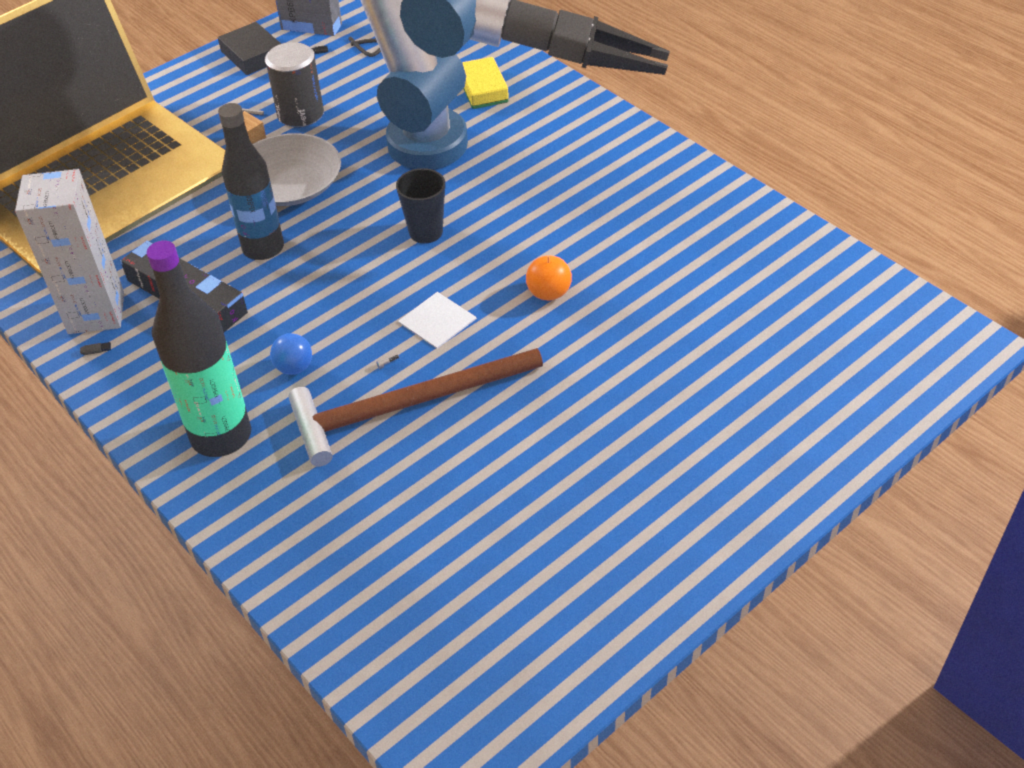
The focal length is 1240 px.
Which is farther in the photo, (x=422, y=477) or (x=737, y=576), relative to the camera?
(x=422, y=477)

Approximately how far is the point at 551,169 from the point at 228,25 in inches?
74.88

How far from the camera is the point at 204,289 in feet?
5.380

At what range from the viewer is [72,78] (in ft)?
6.163

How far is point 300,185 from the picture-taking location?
183.4 cm

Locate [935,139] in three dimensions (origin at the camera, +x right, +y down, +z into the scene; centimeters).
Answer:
(101.7, -58.7, 298.1)

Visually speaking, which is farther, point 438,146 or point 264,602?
point 438,146

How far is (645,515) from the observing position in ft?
4.665

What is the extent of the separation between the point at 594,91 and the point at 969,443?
1015 mm

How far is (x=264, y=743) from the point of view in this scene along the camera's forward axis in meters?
1.999

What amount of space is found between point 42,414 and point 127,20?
144.8 centimetres

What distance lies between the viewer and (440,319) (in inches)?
64.55

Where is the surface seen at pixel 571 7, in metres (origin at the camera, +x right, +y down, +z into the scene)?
(0.164, -1.038, 3.422)

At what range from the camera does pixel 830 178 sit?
2.897m

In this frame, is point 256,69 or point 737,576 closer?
point 737,576

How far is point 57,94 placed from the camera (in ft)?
6.136

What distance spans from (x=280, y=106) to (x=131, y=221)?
0.301 metres
